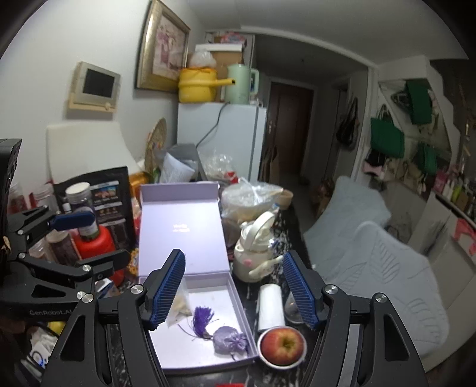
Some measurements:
Q1. Is the lilac box at (181,215) on the right-hand or left-hand side of the lid at (256,234) in this picture?
A1. Left

Q2. Does the lid at (256,234) measure more than 8 centimeters in width? Yes or no?
A2. No

